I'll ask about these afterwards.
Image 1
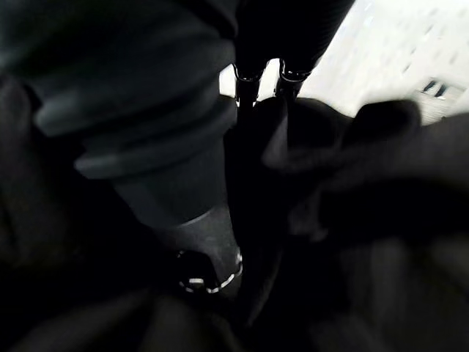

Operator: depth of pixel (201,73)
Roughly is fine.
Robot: 73 millimeters
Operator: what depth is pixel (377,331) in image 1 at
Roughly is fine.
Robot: 75 millimeters
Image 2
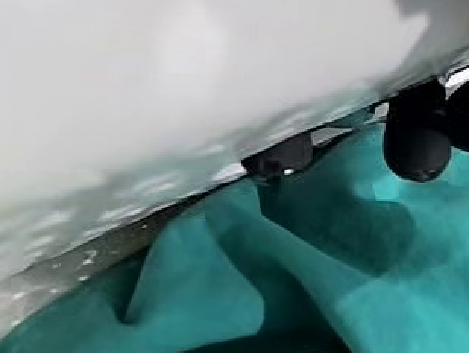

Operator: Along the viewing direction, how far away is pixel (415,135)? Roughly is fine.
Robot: 109 millimeters
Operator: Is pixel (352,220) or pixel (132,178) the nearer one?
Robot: Pixel (132,178)
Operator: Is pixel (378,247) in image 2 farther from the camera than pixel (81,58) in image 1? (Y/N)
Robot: Y
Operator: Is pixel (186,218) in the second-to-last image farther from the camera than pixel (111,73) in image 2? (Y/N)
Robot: Y
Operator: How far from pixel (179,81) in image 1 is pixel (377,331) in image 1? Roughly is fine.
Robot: 99 millimeters
